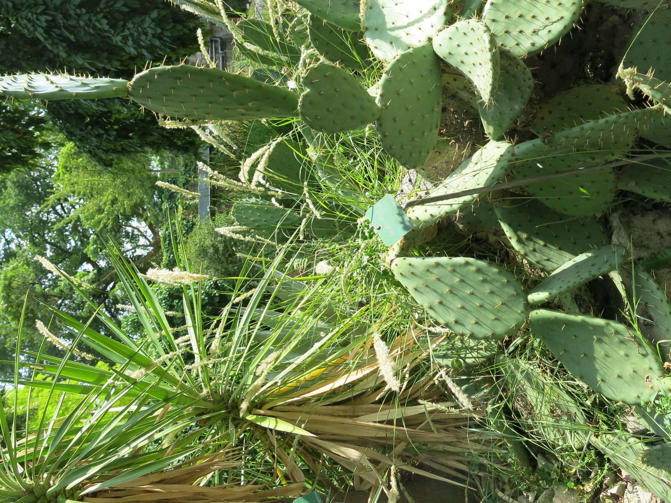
- Camera distance of the broad green leaf at (276, 424)?
- 154 cm
